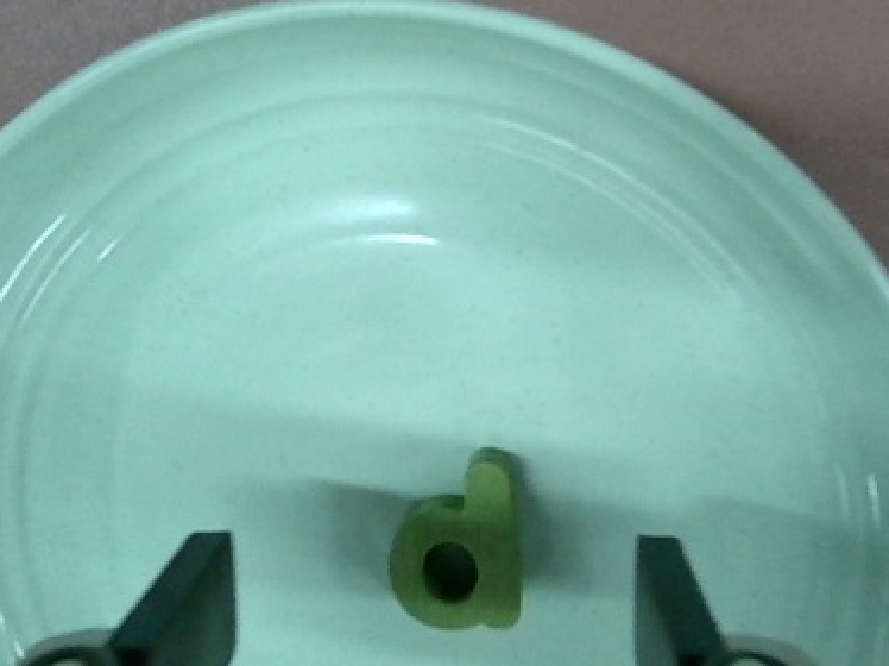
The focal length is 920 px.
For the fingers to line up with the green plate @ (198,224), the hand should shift 0.044 m to the left.
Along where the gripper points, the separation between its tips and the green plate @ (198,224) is 0.013 m.
